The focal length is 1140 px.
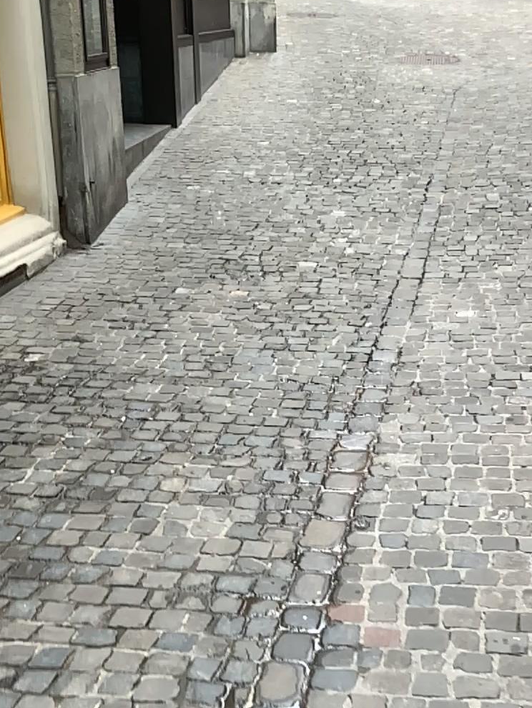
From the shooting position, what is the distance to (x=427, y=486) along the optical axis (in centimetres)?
366

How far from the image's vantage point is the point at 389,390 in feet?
14.7

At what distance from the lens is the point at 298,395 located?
447 centimetres

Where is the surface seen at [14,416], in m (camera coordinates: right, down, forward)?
(-0.93, 0.24, 4.26)

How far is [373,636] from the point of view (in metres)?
2.82

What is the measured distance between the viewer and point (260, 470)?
382cm

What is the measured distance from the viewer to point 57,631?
113 inches

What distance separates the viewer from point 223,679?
2.66m

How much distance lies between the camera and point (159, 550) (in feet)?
10.8

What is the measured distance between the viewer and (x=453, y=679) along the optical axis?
2614mm
